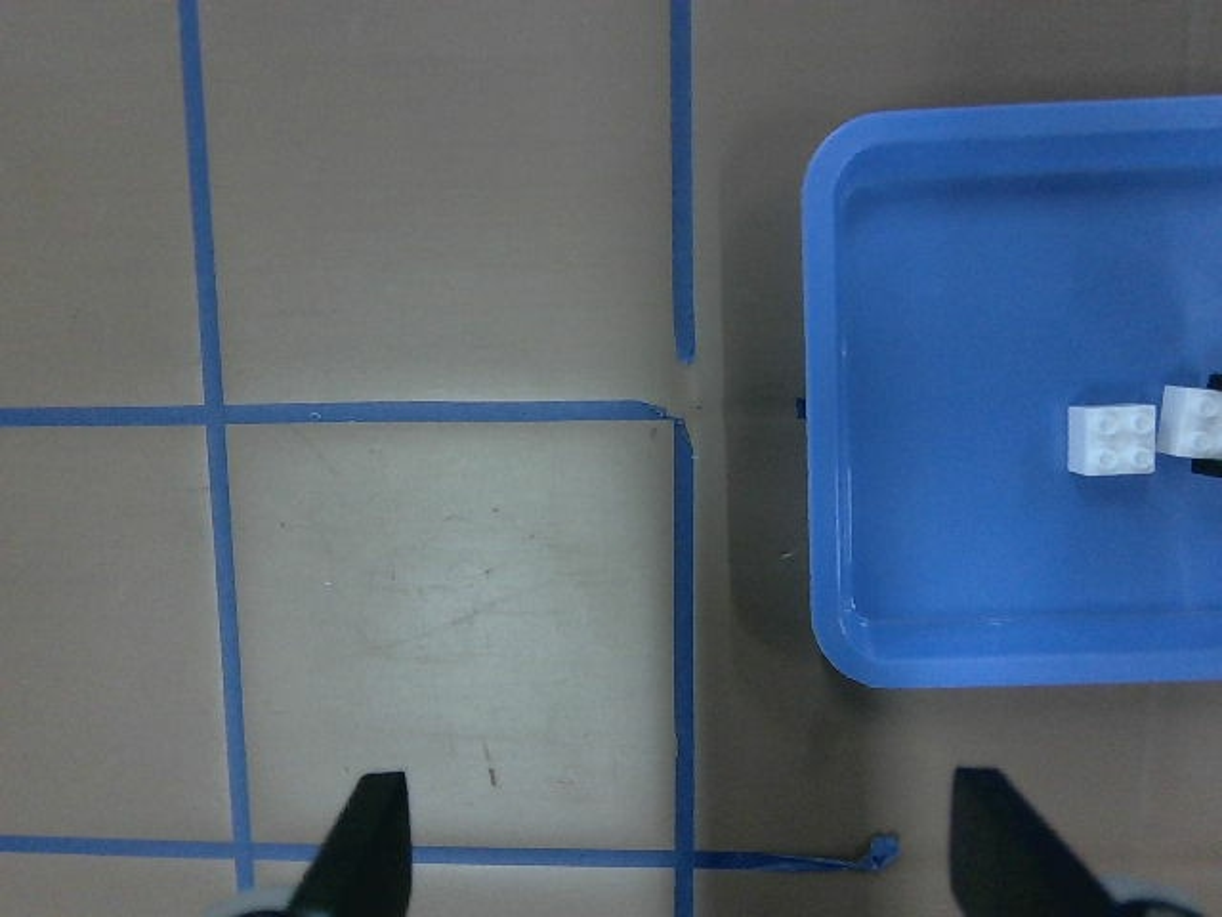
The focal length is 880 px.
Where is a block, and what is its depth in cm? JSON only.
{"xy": [1110, 434], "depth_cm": 41.3}
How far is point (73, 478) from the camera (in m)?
0.464
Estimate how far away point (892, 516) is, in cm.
44.1
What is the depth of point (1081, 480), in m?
0.435
